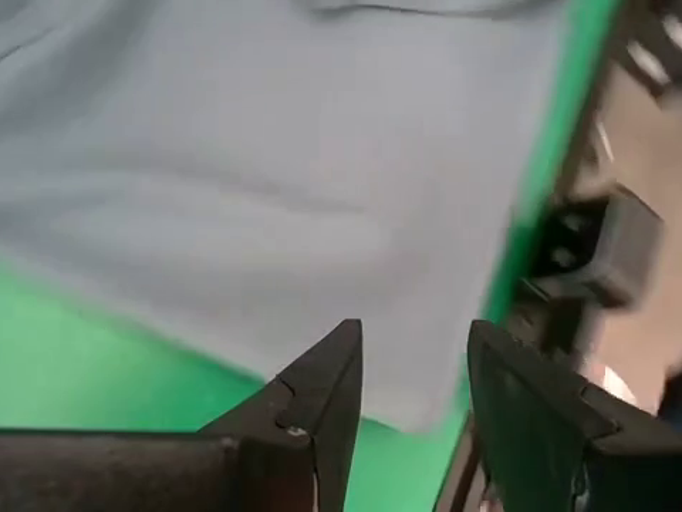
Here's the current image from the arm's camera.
pixel x=569, y=424 depth value	5.9 centimetres
pixel x=76, y=241 depth estimate	16.5 centimetres
line length pixel x=76, y=241 to pixel x=610, y=241	19.8 centimetres
which farther pixel x=571, y=410 or pixel x=610, y=241	pixel x=610, y=241
d(pixel x=341, y=276, pixel x=367, y=441)	6.7 centimetres
pixel x=571, y=410 to pixel x=569, y=424 straight line	0.3 centimetres
pixel x=367, y=441 depth estimate	18.2 centimetres
range to pixel x=341, y=276	19.2 centimetres
